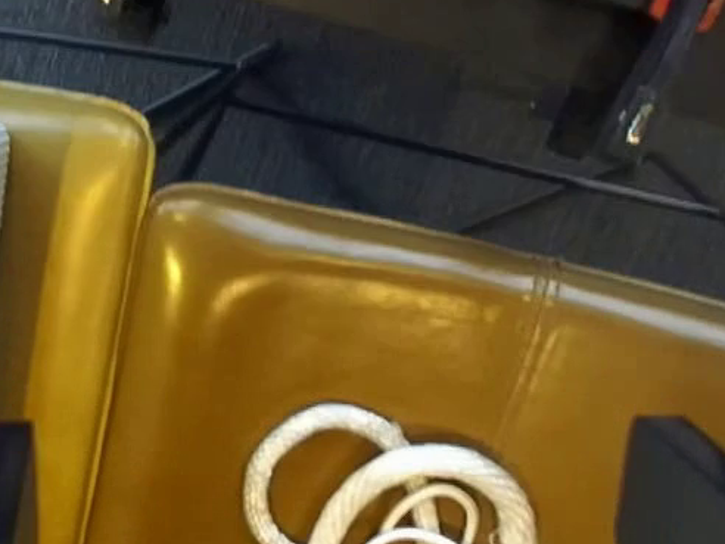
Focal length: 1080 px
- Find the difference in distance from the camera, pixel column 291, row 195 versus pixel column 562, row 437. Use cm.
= 65.4
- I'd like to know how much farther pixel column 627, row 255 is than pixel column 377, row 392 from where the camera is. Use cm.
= 68.0
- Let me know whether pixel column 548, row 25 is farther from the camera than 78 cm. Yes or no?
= No.
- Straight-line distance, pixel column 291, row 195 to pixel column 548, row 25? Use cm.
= 73.1
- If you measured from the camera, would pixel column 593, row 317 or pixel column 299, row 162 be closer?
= pixel column 593, row 317
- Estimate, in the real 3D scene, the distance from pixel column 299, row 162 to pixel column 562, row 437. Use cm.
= 70.6
